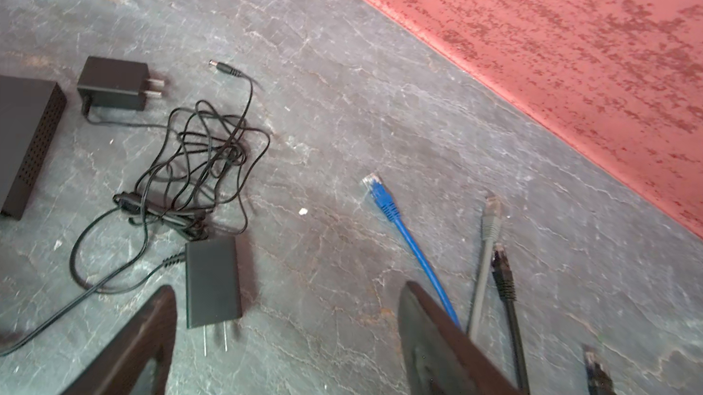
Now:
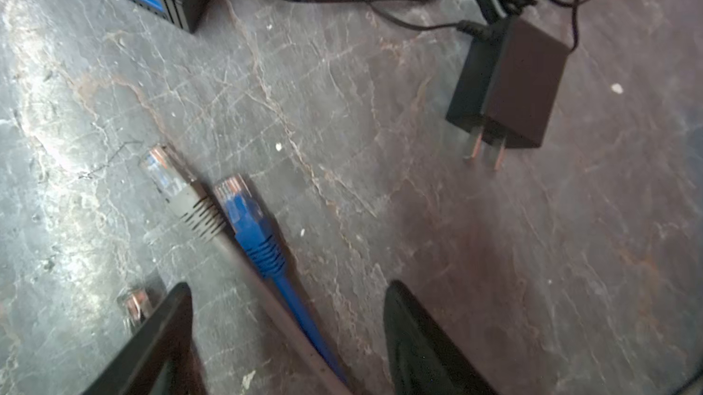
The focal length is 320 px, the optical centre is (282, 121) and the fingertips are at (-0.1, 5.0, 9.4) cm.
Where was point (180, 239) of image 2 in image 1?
out of view
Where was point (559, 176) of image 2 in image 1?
[294, 300]
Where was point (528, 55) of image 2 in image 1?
[206, 262]
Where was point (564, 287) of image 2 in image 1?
[338, 382]
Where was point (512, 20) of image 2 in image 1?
[186, 247]
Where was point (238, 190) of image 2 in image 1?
out of view
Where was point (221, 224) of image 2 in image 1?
out of view
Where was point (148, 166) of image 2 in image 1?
out of view
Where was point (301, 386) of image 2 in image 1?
out of view
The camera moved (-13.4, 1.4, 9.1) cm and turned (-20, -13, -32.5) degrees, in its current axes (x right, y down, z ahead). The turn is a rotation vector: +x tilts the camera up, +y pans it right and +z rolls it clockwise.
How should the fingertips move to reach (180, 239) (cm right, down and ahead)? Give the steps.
Match in image 1: out of view, so can't triangulate
Estimated depth ≈ 14.0 cm
Right of the camera ≈ -4.5 cm
Down from the camera ≈ 4.8 cm
From the fingertips = (right, down, depth) - fingertips = (-4.5, 4.8, 14.0) - (-0.1, 5.0, 9.4) = (-4.4, -0.2, 4.6) cm
If I closed now, would that point be between the fingertips? no
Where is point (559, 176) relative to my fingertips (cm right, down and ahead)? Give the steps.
Match in image 1: (294, 300)
Lens distortion: small
Without the rotation = (294, 300) rotated by (20, 13, 32.5) degrees = (300, 178)
Disparity in x = 300 - 559 = -259 px
Pixels from centre = 300 - 282 = 18 px
Depth = (focal length × move right - pixels from centre × move ahead) / disparity = (320 × (-13.4) - 18 × 9.1) / (-259) = (-4288 - 163.8) / (-259) = -4451.8 / (-259) = 17.2 cm
Right of the camera ≈ 15.0 cm
Down from the camera ≈ 2.8 cm
From the fingertips = (right, down, depth) - fingertips = (15.0, 2.8, 17.2) - (-0.1, 5.0, 9.4) = (15.1, -2.2, 7.8) cm
If I closed now, would that point be between the fingertips? no
